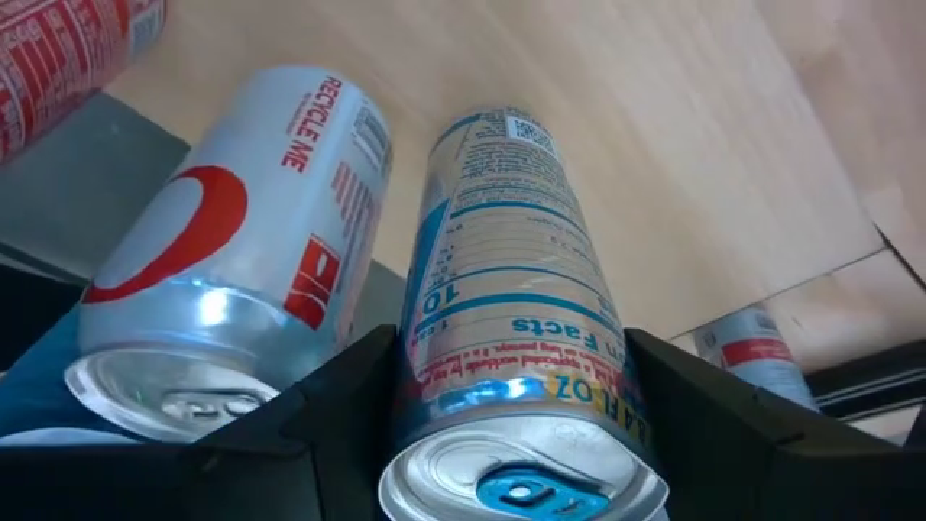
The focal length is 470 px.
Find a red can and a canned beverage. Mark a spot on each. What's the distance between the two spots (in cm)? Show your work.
Red can: pixel (73, 41), depth ≈ 11.7 cm
Canned beverage: pixel (217, 306), depth ≈ 10.1 cm
Offset across the image ≈ 7.9 cm
Depth offset = 11.7 - 10.1 = 1.6 cm
Straight-line distance = √(offset across the image² + depth offset²) = √(7.9² + 1.6²) = 8.1 cm
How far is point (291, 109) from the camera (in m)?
0.148
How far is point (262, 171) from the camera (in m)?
0.127
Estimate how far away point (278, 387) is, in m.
0.108
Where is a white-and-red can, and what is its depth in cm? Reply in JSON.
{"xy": [741, 345], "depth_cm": 32.2}
